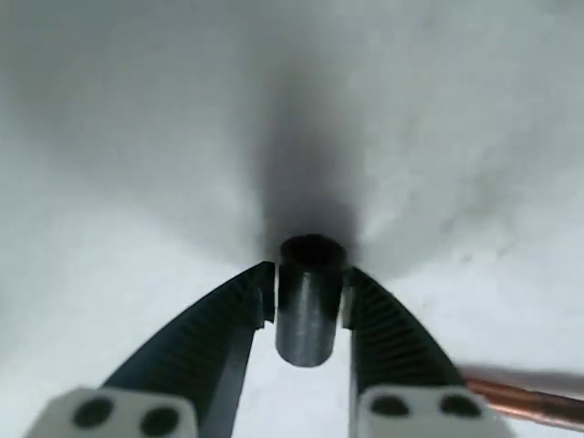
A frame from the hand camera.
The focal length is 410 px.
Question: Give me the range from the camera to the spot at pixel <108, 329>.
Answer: 16.2 cm

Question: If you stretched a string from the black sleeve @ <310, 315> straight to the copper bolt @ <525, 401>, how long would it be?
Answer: 8.3 cm

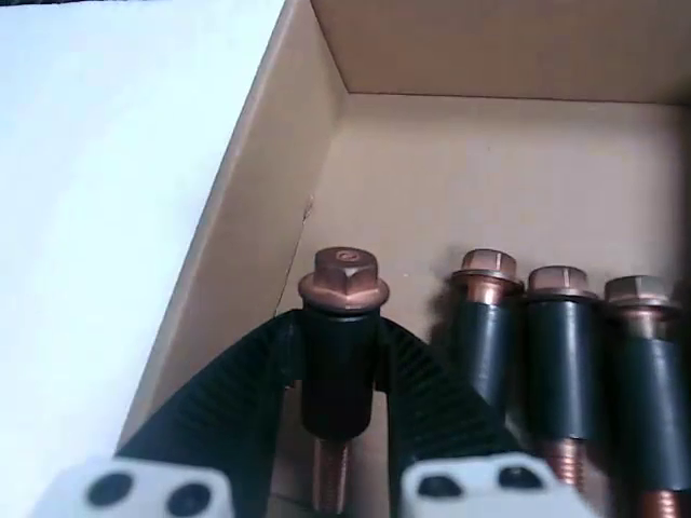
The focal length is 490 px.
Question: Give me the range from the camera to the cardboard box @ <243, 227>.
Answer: 15.2 cm

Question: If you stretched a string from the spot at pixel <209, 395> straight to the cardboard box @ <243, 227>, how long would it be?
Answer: 6.5 cm

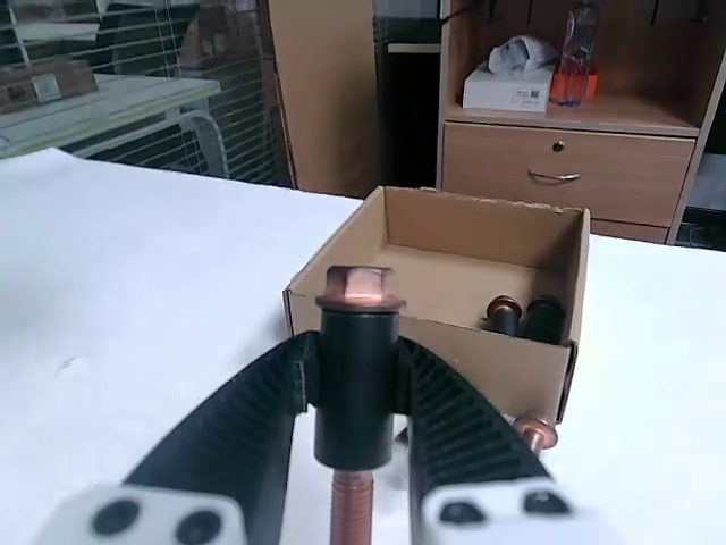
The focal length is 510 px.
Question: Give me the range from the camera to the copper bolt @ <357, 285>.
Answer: 12.8 cm

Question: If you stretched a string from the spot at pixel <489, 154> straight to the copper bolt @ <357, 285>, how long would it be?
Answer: 110.1 cm

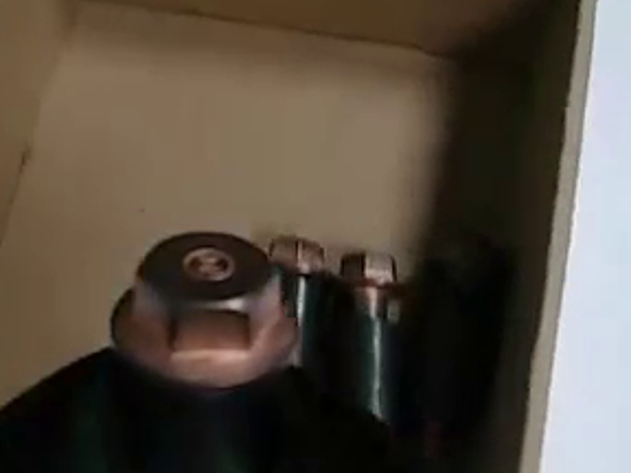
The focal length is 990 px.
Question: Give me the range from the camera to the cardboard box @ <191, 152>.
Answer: 28.8 cm

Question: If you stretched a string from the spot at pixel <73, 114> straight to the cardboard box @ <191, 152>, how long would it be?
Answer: 3.9 cm

